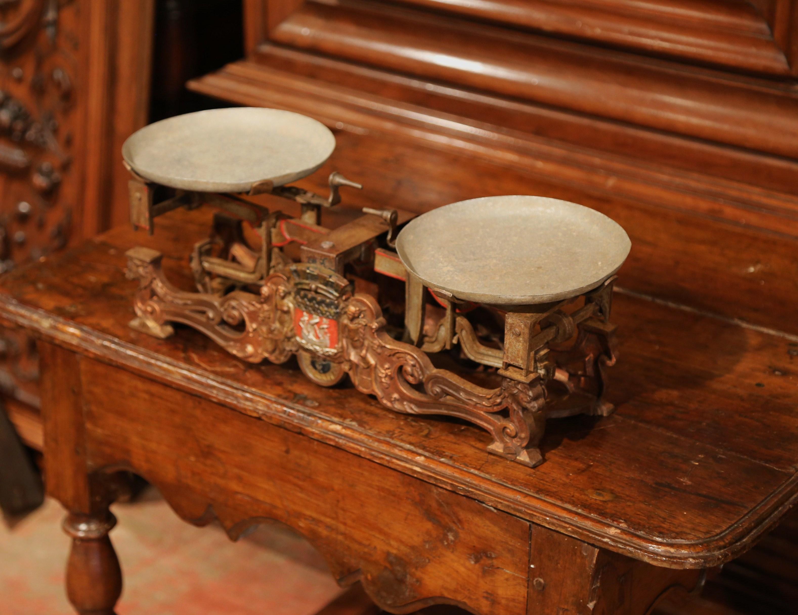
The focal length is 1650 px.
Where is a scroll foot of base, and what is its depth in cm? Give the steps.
Position in the image: (520, 457)
Endpoints: (488, 448), (542, 460)
Apparent span = sqrt((542 - 488)**2 + (460 - 448)**2) = 55 px
Physical span ~ 5.3 cm
Depth = focal length * physical span / apparent span = 1650 * 5.3 / 55 = 159.0 cm
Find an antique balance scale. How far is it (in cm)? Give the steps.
Position in the image: (378, 283)
Endpoints: (131, 191), (613, 359)
Apparent span = sqrt((613 - 131)**2 + (359 - 191)**2) = 510 px
Physical span ~ 50.6 cm
Depth = focal length * physical span / apparent span = 1650 * 50.6 / 510 = 163.7 cm
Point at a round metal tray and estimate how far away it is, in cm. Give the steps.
Position in the image: (512, 249)
Endpoints: (397, 249), (629, 249)
Apparent span = 629 - 397 = 232 px
Physical span ~ 22.1 cm
Depth = focal length * physical span / apparent span = 1650 * 22.1 / 232 = 157.2 cm
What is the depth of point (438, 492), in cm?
158.3
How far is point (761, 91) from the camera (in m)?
1.829
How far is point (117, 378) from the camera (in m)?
1.817
